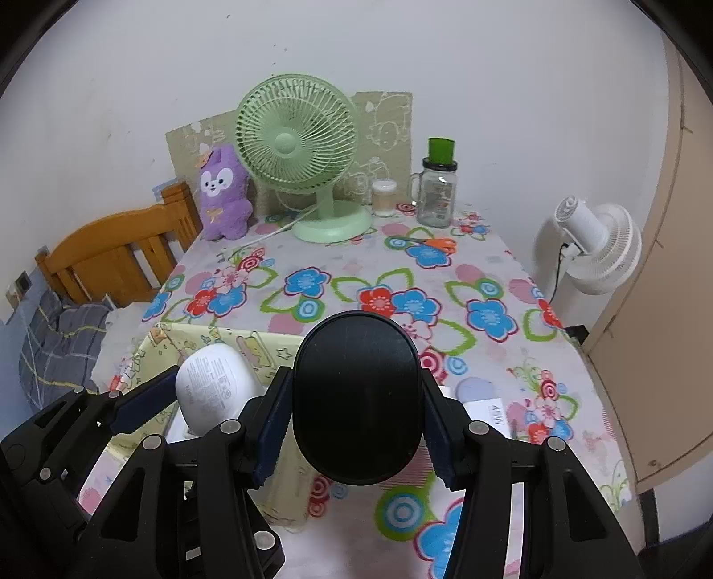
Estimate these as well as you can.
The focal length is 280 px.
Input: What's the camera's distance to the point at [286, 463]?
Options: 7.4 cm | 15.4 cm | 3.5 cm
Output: 15.4 cm
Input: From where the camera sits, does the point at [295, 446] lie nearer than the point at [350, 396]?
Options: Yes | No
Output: No
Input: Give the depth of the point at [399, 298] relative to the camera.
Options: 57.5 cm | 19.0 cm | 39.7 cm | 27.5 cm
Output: 39.7 cm
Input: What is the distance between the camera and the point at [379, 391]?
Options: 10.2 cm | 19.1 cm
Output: 10.2 cm
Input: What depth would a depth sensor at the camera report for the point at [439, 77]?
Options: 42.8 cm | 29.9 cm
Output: 42.8 cm
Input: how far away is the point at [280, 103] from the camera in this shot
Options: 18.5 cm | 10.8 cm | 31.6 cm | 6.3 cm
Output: 31.6 cm
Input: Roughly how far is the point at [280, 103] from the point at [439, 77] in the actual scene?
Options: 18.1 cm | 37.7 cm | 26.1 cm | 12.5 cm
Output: 37.7 cm
